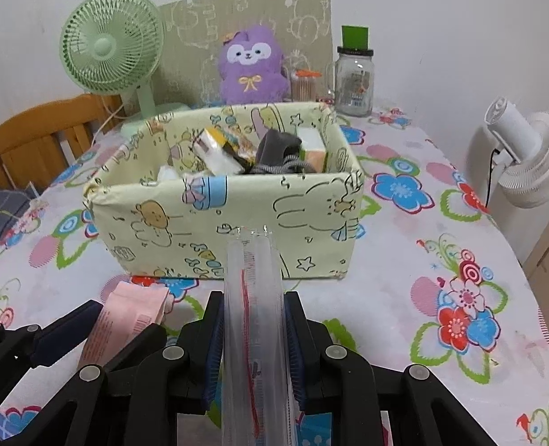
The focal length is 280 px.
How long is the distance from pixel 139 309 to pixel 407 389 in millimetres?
134

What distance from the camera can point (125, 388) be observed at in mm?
61

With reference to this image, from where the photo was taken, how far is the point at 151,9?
1.086 ft

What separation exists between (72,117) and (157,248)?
2.414ft

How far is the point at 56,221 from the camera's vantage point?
30.4cm

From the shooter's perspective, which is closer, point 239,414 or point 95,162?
point 239,414

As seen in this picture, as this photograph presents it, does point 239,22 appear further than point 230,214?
Yes

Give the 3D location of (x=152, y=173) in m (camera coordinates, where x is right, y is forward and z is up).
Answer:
(-0.127, 0.267, 0.053)

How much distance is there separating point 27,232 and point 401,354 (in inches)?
19.13

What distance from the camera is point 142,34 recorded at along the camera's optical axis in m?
0.35

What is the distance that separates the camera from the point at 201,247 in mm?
191

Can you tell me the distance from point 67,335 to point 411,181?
0.38 metres

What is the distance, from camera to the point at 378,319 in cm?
18.9

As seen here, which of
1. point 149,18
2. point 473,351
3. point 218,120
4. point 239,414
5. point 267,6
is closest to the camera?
point 239,414

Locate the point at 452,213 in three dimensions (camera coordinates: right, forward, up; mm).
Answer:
(212, 276, 12)

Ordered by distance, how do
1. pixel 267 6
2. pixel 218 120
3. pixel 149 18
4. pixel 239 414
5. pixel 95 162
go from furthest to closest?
pixel 267 6
pixel 95 162
pixel 149 18
pixel 218 120
pixel 239 414

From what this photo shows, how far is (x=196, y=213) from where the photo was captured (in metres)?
0.17

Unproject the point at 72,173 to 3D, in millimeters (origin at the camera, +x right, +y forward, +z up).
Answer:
(-384, 416, 98)

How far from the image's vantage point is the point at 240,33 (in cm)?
50.1

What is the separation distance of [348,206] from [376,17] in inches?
23.34

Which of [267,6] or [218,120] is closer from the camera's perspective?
[218,120]

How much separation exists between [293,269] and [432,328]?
0.12 metres

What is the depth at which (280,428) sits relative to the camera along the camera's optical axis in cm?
7.6
